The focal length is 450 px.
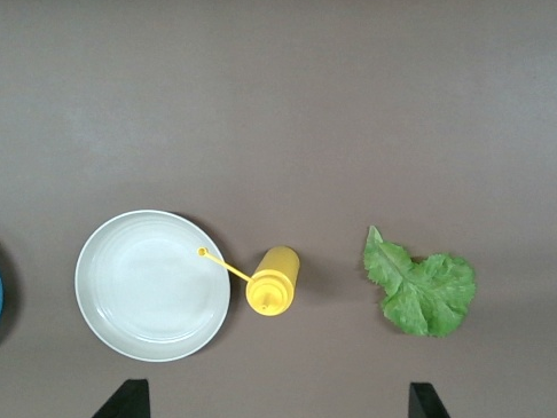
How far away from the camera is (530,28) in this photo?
0.522m

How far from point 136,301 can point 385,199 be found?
13.79 inches

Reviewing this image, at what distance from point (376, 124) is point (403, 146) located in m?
0.044

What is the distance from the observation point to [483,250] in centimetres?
55.0

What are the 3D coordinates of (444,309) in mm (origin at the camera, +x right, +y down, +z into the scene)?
(212, 129, 547)

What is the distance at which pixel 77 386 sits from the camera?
2.025 feet

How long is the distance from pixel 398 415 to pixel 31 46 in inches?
26.44

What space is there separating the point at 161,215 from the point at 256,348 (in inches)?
8.42

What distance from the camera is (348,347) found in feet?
1.894

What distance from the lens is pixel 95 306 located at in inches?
23.14

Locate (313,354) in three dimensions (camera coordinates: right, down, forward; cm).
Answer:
(4.7, 19.5, 58.3)

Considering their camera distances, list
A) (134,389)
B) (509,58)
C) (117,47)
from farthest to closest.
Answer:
(117,47), (509,58), (134,389)

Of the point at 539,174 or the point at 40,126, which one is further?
the point at 40,126

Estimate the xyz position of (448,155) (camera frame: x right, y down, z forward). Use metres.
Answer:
(0.213, -0.068, 0.544)

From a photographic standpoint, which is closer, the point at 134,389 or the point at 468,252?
the point at 134,389

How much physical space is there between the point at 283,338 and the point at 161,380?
0.179 meters

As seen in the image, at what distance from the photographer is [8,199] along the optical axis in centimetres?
60.2

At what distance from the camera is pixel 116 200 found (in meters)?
0.589

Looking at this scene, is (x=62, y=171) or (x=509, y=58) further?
(x=62, y=171)

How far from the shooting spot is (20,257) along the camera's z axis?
60.8cm

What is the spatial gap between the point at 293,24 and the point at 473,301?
1.372 feet

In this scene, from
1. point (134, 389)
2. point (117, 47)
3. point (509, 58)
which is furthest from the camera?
point (117, 47)

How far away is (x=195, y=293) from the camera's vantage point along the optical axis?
584mm
